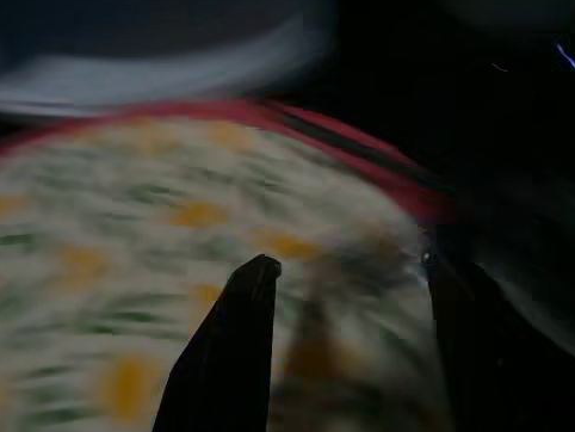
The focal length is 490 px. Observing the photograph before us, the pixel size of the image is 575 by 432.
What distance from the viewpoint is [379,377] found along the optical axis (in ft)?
0.43

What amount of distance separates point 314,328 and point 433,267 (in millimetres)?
52

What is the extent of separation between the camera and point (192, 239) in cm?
16.9

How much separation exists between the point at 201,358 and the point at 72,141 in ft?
0.55

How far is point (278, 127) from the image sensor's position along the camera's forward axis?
0.21 meters

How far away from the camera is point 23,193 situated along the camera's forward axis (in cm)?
18.7

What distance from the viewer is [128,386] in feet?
0.44

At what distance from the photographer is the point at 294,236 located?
166mm

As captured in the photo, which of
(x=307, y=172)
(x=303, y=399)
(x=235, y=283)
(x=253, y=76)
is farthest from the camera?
(x=253, y=76)

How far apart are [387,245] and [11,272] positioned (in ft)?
0.41

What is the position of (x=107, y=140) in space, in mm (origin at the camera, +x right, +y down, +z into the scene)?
(-79, -33, 213)

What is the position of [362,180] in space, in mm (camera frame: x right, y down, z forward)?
(29, -14, 184)

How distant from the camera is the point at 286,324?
14.4 cm

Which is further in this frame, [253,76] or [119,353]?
[253,76]

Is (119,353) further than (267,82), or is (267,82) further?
(267,82)

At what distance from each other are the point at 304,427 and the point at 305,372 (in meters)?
0.01

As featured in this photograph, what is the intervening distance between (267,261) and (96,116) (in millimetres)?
156

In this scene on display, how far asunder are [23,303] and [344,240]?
0.10 meters

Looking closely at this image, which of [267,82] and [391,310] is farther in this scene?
[267,82]

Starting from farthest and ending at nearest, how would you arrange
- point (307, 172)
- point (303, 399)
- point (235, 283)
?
point (307, 172) > point (303, 399) > point (235, 283)

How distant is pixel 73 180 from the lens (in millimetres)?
193

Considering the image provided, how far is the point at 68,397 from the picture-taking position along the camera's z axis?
13.3cm

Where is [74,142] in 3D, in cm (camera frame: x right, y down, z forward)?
(-9.2, -3.2, 21.0)
